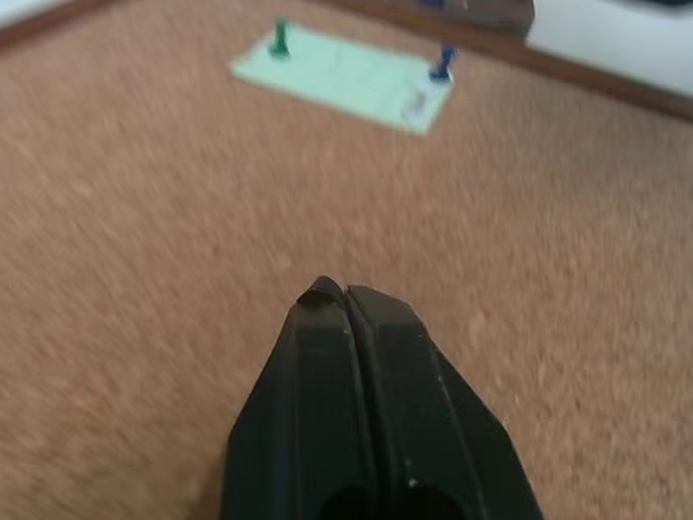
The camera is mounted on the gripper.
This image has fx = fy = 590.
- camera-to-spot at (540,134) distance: 8.3 inches
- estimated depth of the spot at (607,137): 8.4 inches
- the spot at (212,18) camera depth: 9.6 inches
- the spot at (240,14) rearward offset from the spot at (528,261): 3.6 inches
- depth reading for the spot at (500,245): 6.5 inches
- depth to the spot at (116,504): 3.9 inches
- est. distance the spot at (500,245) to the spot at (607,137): 3.2 inches
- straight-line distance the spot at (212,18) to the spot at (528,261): 6.7 inches
